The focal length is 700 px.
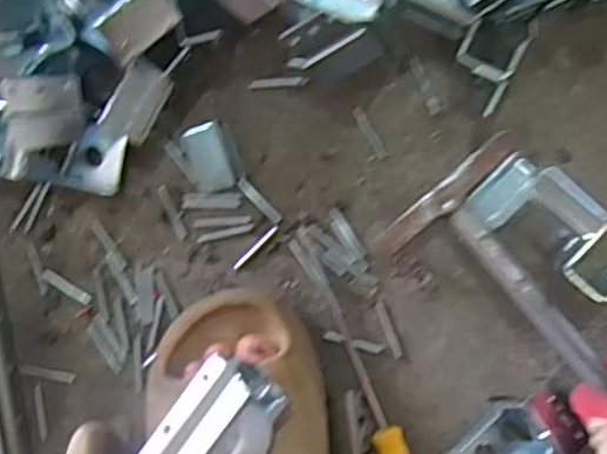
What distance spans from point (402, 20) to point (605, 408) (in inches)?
10.36

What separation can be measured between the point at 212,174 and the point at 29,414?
0.695 ft

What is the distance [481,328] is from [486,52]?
0.584ft

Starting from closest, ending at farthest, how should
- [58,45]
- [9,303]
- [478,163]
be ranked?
[58,45] → [478,163] → [9,303]

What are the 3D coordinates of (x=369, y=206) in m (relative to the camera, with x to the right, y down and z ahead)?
(0.043, -0.014, 0.460)

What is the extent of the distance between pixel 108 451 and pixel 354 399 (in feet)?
0.517

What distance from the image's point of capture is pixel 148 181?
0.475m

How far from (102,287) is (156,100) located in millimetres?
136

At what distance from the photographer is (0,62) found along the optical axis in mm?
420

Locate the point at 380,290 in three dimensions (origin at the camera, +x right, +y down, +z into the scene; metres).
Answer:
(0.050, 0.042, 0.462)

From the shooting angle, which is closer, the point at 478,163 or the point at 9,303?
the point at 478,163

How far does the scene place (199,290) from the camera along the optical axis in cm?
47.4

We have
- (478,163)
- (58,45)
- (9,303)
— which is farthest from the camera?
(9,303)

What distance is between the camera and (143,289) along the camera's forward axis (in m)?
0.474

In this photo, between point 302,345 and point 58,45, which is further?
point 302,345

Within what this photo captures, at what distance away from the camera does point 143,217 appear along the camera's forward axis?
47.6cm

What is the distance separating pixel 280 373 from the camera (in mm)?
415

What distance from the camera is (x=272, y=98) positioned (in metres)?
0.464

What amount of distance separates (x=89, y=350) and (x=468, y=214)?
0.890ft

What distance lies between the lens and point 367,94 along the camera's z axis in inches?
17.98

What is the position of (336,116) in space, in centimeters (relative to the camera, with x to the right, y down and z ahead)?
(2.2, -7.3, 46.0)

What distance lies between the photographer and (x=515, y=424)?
451 millimetres

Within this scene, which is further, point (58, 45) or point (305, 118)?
point (305, 118)
